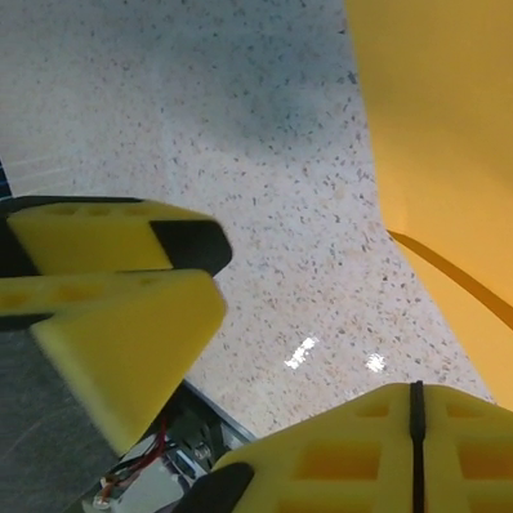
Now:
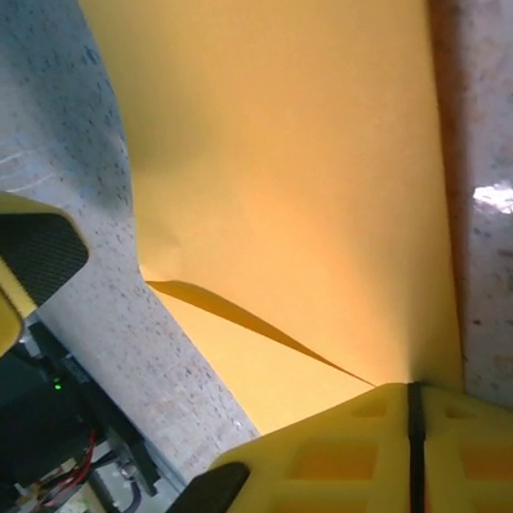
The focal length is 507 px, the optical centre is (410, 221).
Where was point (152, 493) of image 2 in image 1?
hidden
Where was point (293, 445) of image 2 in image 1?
on the gripper
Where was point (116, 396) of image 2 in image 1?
[199, 381]
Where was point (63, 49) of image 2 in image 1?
[316, 72]
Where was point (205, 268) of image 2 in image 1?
[427, 230]
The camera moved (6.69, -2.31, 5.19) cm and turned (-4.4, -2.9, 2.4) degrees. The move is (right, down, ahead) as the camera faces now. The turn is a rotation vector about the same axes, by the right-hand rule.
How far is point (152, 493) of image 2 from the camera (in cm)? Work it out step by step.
In image 1: hidden, so can't triangulate
Depth by eye ≈ 37.7 cm
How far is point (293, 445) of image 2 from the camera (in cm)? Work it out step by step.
In image 1: it moves with the camera, so can't triangulate
Depth by eye ≈ 6.7 cm
